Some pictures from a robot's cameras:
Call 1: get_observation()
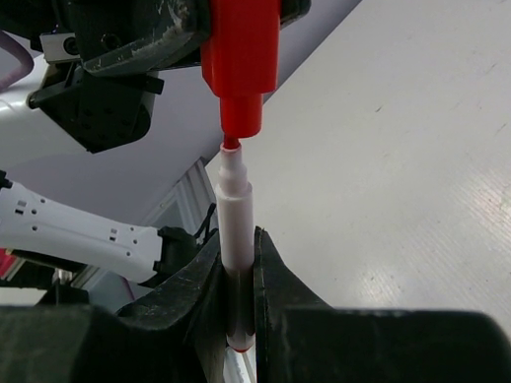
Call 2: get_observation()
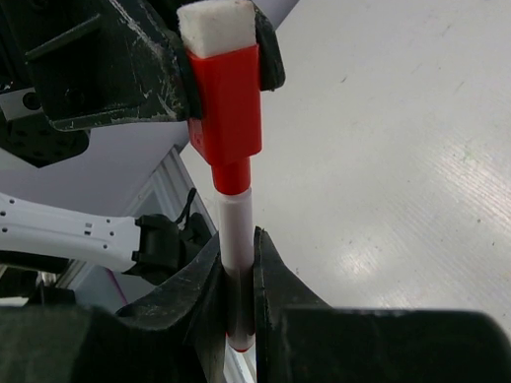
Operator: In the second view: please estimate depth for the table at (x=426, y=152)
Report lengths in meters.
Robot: 0.444 m
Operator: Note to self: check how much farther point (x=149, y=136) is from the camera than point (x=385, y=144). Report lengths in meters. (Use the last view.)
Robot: 0.295 m
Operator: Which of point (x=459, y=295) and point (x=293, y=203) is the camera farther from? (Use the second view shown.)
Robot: Point (x=293, y=203)
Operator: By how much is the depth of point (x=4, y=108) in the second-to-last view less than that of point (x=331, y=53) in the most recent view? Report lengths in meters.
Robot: 0.337 m
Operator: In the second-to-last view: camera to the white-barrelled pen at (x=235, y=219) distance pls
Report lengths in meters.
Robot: 0.100 m
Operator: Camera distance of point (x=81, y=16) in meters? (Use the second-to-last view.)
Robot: 0.121 m
